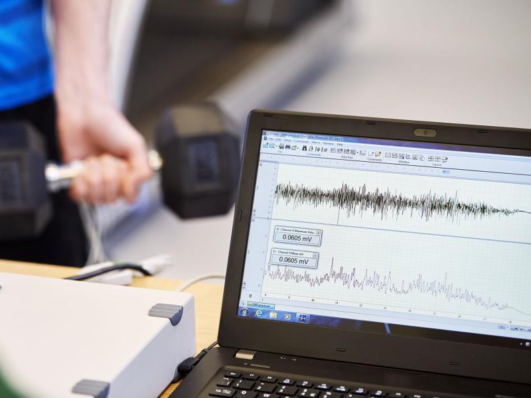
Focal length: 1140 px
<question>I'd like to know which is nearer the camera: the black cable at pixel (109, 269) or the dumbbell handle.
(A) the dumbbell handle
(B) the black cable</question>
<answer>B</answer>
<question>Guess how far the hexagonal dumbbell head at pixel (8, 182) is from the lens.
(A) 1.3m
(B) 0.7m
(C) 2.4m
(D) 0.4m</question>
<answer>A</answer>
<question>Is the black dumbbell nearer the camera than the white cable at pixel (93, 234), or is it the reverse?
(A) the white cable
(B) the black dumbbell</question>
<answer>B</answer>
